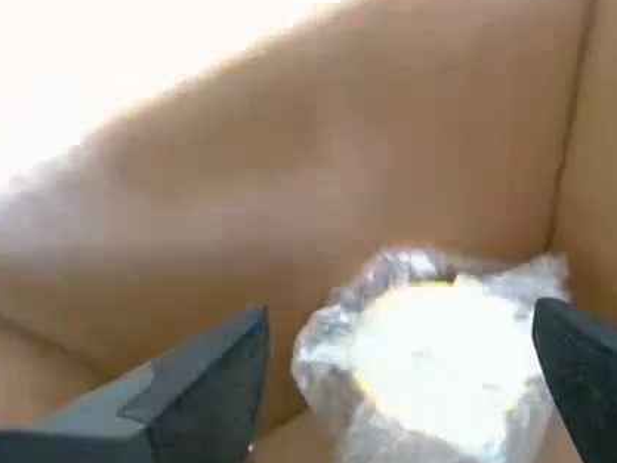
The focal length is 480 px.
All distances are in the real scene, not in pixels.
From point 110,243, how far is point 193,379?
4.17 inches

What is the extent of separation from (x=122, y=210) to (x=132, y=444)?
112 millimetres

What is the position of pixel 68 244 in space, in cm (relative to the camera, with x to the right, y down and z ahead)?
(-7.4, 0.4, 15.7)

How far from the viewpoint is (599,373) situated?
75 mm

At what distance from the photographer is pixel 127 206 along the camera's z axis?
0.506ft

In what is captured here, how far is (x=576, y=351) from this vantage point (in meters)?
0.082

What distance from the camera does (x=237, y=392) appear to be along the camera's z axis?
8.3 cm

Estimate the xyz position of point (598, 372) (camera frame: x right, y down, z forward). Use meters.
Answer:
(0.049, 0.024, 0.076)

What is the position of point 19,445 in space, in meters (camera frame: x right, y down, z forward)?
(-0.022, 0.016, 0.038)

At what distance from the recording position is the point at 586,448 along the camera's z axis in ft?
0.260

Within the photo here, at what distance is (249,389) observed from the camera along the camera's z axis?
90mm

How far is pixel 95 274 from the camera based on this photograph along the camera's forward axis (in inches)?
6.63

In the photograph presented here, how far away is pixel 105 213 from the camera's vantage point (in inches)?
6.06

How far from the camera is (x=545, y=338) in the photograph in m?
0.095
